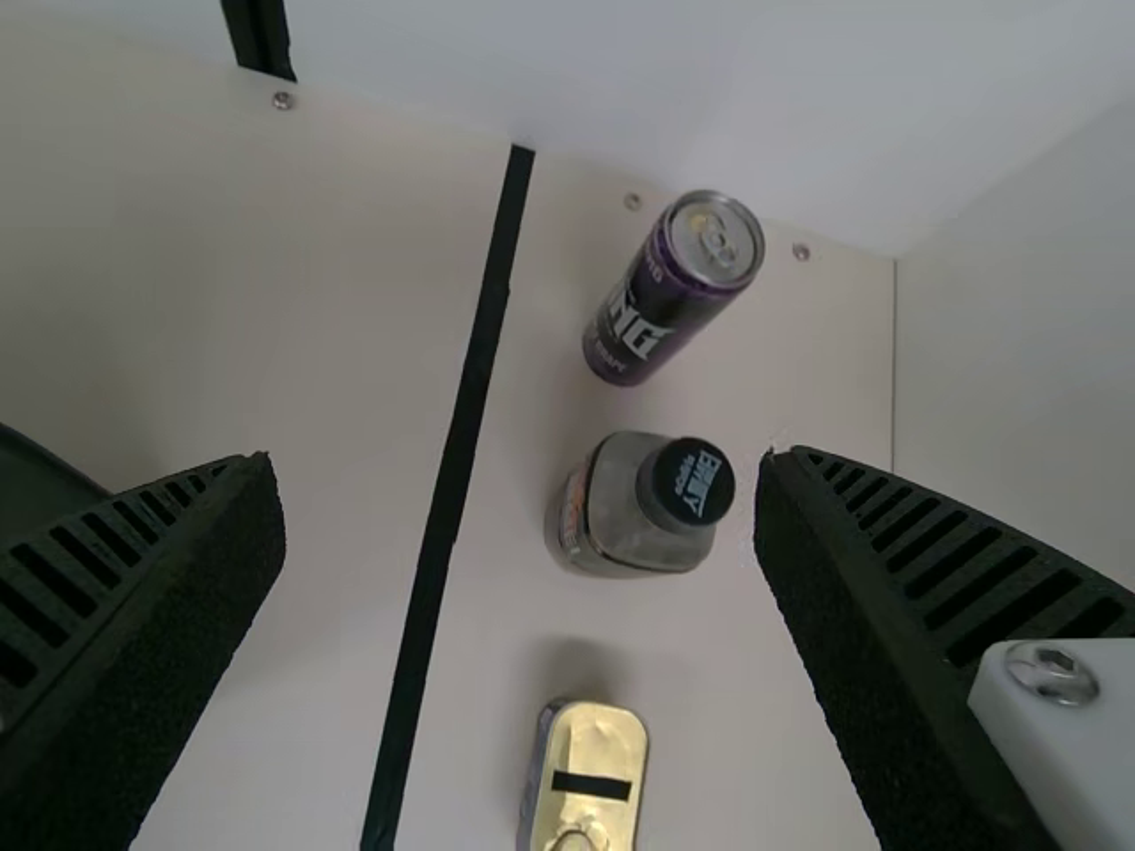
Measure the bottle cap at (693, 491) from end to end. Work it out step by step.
Actual size ≈ 3.7 cm
Edges: (693, 438), (693, 525)
Size in pixels = 525 − 438 = 87 px
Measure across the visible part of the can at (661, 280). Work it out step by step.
Actual size ≈ 5.1 cm
Edges: (637, 256), (704, 324)
Size in pixels = √((704 − 637)² + (324 − 256)²) = 95 px
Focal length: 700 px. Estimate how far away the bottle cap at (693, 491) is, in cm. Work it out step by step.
Depth = focal length × actual size / size in pixels = 700 × 3.7 / 87 = 29.8 cm
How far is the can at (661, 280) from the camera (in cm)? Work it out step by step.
Depth = focal length × actual size / size in pixels = 700 × 5.1 / 95 = 37.6 cm
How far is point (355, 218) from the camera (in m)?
0.47
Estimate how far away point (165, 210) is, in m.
0.44
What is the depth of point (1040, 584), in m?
0.07
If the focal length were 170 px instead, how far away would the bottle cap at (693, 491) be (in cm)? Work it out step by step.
Depth = focal length × actual size / size in pixels = 170 × 3.7 / 87 = 7.2 cm
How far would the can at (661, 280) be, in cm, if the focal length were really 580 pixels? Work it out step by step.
Depth = focal length × actual size / size in pixels = 580 × 5.1 / 95 = 31.1 cm
